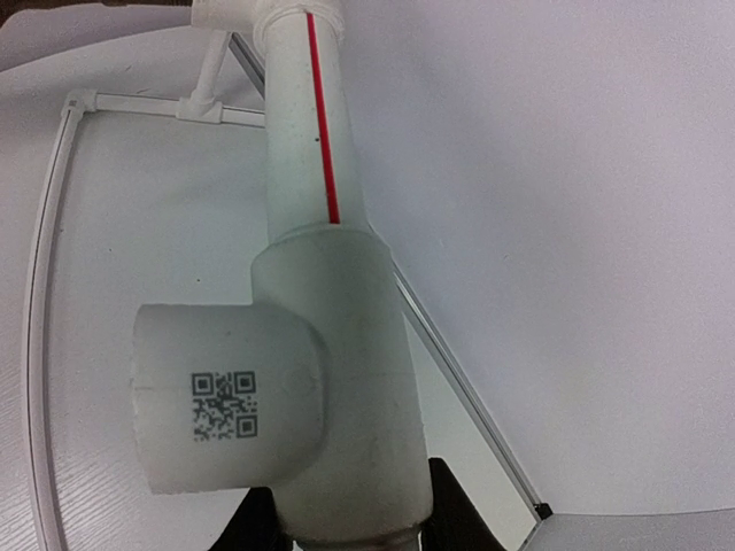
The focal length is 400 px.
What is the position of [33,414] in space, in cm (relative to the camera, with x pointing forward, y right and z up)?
(30.4, -34.6, -14.7)

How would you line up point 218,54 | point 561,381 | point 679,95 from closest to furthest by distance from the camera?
point 679,95, point 218,54, point 561,381

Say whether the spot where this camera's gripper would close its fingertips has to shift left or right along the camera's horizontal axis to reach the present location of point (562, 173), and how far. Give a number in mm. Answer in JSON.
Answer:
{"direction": "right", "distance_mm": 216}

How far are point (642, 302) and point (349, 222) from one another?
0.418m

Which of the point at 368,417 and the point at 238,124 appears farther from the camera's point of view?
the point at 238,124

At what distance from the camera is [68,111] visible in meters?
0.411

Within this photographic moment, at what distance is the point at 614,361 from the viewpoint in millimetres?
410

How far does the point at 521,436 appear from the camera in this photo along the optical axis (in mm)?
576

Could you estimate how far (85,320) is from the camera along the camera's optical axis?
14.58 inches

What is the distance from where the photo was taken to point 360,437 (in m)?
0.065

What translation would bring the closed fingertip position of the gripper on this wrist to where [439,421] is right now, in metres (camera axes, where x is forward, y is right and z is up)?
(0.451, 0.114, -0.161)

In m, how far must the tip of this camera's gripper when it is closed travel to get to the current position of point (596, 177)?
0.387

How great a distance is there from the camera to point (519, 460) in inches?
23.53

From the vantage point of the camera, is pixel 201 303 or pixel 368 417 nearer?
pixel 368 417

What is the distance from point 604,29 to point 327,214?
1.244ft

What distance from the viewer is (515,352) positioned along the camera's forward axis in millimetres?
525

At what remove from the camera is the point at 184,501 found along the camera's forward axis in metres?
0.352

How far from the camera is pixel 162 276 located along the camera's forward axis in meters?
0.434

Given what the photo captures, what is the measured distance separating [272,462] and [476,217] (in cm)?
46.9

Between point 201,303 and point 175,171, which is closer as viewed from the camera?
point 201,303

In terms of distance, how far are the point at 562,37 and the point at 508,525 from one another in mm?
686

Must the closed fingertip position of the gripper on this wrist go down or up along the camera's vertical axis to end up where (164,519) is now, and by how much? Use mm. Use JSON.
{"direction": "down", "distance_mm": 209}

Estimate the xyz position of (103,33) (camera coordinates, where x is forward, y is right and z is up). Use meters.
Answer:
(0.502, -0.447, 0.425)

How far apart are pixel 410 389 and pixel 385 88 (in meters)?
0.509

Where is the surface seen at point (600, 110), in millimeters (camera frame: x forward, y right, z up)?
(319, 238, 164)

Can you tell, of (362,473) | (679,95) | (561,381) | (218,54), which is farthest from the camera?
(561,381)

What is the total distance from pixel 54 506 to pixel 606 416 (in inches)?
26.57
